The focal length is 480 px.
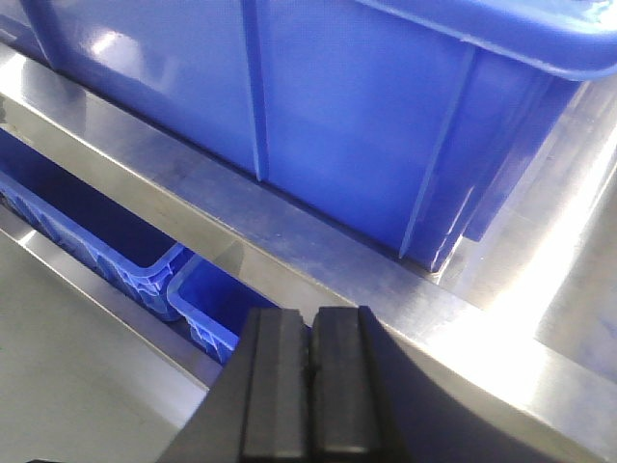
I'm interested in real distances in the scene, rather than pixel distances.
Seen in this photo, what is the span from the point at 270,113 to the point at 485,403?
177 millimetres

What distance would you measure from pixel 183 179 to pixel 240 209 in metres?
0.043

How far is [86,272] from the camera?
0.792 meters

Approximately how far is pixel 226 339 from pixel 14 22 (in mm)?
388

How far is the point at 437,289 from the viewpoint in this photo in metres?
0.243

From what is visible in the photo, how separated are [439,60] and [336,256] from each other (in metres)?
0.113

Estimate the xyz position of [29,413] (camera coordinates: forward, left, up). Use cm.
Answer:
(89.3, 52.2, -37.0)

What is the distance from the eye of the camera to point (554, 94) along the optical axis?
0.179 m

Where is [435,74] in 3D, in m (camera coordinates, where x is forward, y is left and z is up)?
(0.191, -0.050, 0.056)

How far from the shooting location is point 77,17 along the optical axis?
1.002 ft

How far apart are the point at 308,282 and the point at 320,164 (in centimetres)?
6.4

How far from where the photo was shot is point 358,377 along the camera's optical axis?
0.298 feet

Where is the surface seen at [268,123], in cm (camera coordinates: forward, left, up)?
(26.3, 2.2, 5.1)

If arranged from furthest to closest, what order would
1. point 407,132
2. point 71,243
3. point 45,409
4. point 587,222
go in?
point 45,409
point 71,243
point 587,222
point 407,132

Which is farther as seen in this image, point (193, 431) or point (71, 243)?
point (71, 243)

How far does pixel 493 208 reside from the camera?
0.243 metres

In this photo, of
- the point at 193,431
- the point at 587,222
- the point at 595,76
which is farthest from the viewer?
the point at 587,222

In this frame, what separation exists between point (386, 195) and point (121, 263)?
49.8 cm

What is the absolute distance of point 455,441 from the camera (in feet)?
0.221

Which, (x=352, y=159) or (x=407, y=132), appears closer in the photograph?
(x=407, y=132)

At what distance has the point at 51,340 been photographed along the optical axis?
942 millimetres

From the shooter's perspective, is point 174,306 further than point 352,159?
Yes

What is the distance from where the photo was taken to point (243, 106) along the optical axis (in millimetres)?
263
